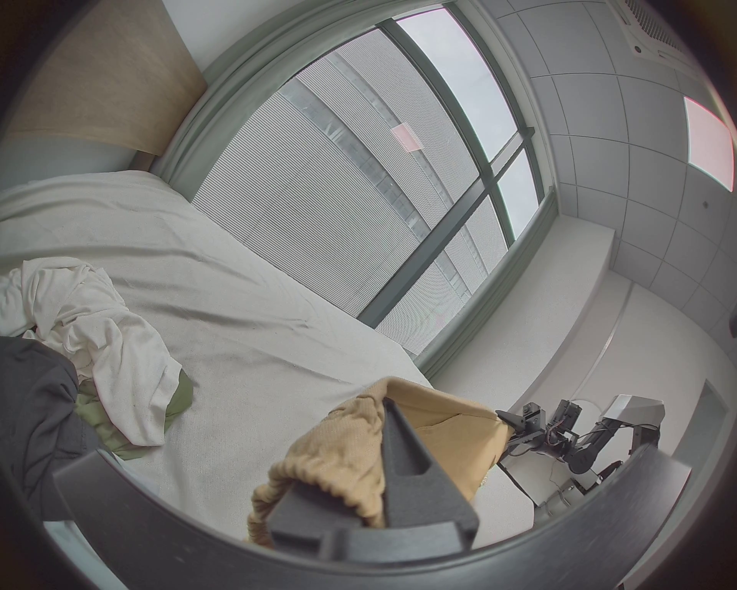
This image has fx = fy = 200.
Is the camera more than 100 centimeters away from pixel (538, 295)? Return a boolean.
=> True
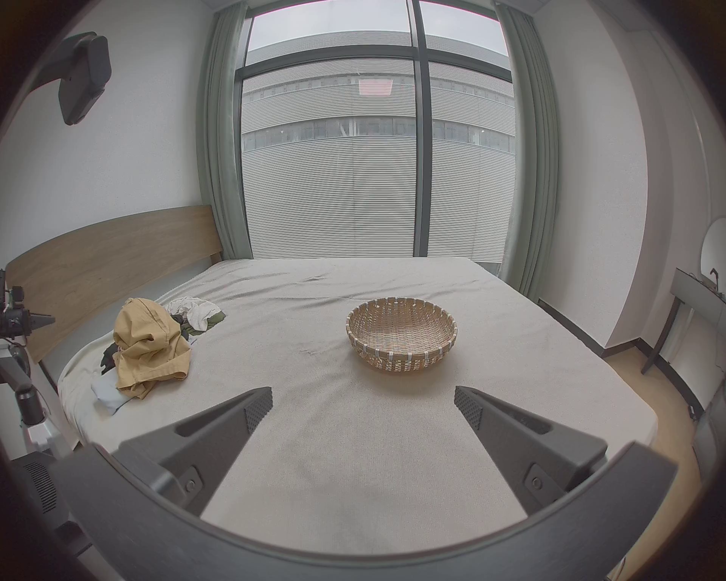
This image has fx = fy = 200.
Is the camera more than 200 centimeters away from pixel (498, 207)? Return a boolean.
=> False
